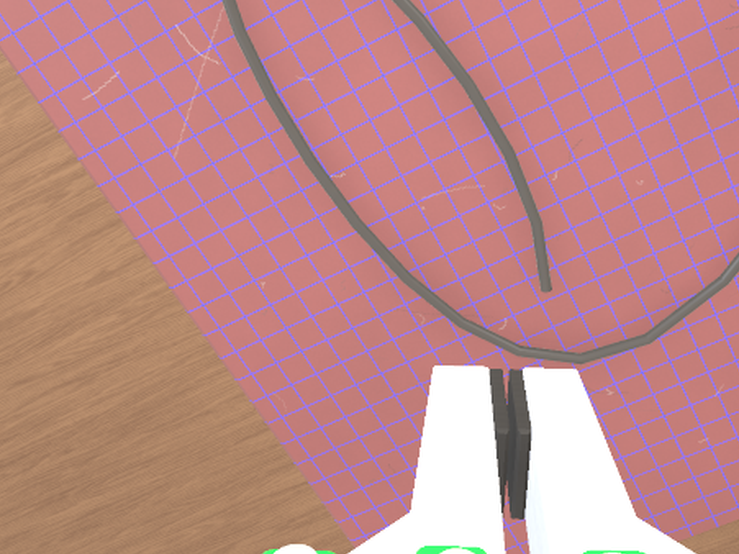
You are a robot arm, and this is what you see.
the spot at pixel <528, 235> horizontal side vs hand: right
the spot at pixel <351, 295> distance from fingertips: 13.4 cm
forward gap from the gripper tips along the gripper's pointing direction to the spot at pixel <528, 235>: 12.0 cm
